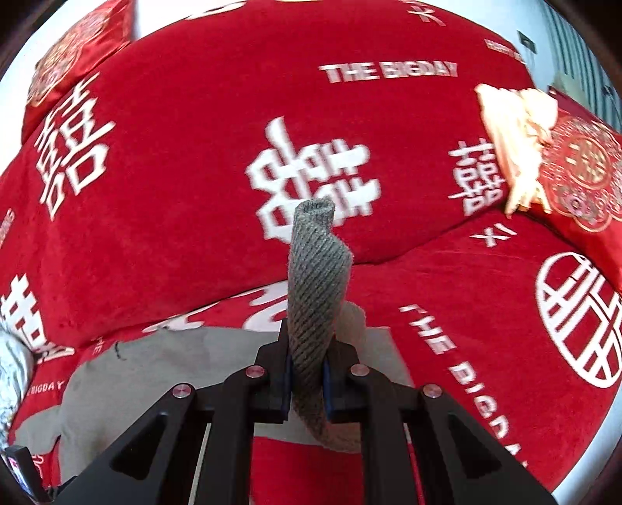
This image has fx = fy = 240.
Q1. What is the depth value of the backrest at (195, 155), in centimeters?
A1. It's about 28.7 cm away.

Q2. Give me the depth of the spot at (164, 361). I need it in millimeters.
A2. It's roughly 298 mm from the lens.

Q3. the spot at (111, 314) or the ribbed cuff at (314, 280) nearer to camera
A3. The ribbed cuff at (314, 280), it seems.

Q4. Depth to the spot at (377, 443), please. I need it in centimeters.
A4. 4.6 cm.

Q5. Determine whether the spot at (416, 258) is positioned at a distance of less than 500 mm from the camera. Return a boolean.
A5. True

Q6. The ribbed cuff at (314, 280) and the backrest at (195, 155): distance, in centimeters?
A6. Just about 30.8 cm.

